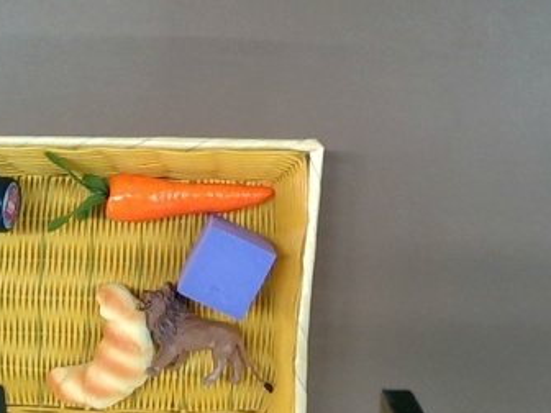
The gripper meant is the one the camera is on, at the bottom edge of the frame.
Relative to where the hand is now, is the carrot @ (x=136, y=199) left or right? left
Relative to where the hand is now, is the croissant left or right? left
The croissant is how far from the camera, in centimetres? Leave out the unit. 55.0
Advance the TCP 20 cm along its approach direction: would it remain short of the carrot @ (x=136, y=199)? Yes or no? Yes
